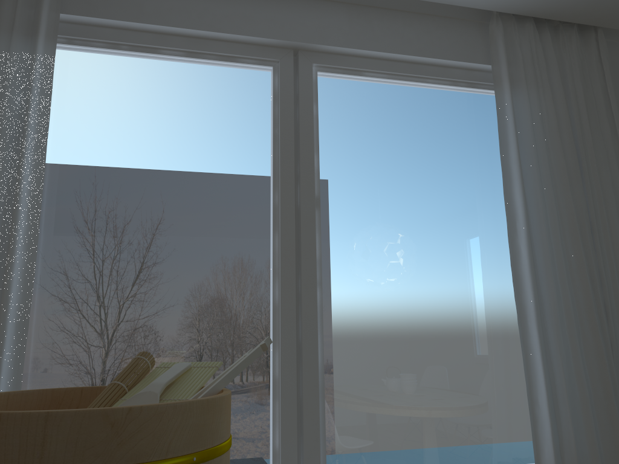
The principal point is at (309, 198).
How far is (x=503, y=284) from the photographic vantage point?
8.04 ft

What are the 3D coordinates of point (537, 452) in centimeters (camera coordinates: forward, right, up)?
(213, 91, -101)

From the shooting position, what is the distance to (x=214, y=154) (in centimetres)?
228

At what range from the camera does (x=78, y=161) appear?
213 cm

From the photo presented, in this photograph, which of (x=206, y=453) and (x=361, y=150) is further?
(x=361, y=150)

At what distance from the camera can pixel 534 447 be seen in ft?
7.00

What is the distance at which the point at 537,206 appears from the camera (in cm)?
240

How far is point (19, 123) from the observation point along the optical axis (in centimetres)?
201

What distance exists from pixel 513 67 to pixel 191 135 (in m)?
1.59

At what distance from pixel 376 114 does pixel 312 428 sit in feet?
4.57

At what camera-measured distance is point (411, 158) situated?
2.51 meters

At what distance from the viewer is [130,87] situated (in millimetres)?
2263

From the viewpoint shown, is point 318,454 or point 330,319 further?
point 330,319

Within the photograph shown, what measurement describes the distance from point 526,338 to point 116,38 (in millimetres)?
2154

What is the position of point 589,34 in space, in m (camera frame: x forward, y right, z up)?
(2.79, 1.46, 0.85)

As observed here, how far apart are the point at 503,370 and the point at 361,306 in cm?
70

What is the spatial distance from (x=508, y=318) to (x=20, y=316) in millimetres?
1980

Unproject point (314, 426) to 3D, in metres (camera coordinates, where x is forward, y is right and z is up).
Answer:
(2.05, 0.02, -0.88)

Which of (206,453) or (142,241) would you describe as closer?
(206,453)

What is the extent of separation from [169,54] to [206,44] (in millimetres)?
166

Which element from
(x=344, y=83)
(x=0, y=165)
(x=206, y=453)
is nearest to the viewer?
(x=206, y=453)

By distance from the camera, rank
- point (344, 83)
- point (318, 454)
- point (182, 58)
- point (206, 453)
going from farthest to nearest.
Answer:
1. point (344, 83)
2. point (182, 58)
3. point (318, 454)
4. point (206, 453)

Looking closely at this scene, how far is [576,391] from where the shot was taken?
218 centimetres
